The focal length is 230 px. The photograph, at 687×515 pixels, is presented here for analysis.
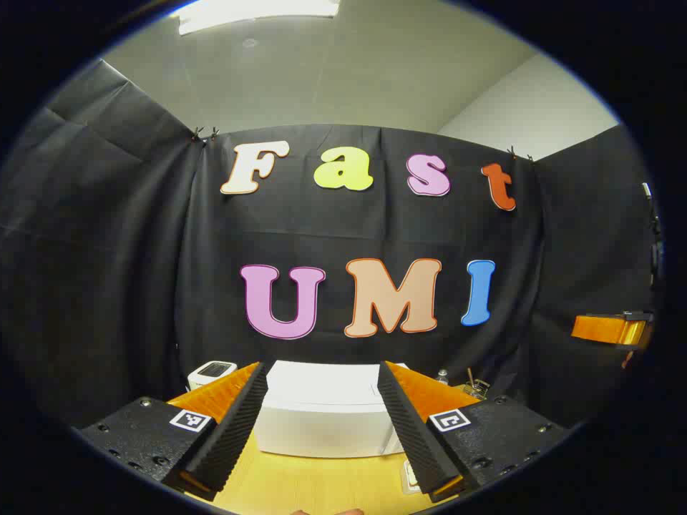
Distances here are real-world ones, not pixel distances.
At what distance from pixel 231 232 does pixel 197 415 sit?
2.689 feet

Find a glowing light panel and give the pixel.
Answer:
(255, 10)

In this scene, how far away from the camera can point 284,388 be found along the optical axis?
44.2 cm

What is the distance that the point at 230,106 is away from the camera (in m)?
1.533

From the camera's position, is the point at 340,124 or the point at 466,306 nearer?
the point at 466,306

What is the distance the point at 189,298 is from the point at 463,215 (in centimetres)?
111.5

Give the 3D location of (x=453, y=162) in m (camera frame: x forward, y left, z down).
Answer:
(0.836, -0.486, -0.464)

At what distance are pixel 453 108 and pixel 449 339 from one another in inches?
85.94

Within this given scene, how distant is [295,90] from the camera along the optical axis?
1.458 metres

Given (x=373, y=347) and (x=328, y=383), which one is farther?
(x=373, y=347)

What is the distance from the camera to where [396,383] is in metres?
0.111

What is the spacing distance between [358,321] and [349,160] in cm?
67.8

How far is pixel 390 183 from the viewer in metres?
0.813

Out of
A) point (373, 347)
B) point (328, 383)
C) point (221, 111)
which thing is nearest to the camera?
point (328, 383)

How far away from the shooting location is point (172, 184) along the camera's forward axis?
2.235 ft

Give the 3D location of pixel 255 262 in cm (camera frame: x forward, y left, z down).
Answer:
(75.4, 30.7, 1.8)

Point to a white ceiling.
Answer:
[323, 79]

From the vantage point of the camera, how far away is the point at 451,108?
1.529 metres

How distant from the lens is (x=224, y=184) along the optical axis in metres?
0.810
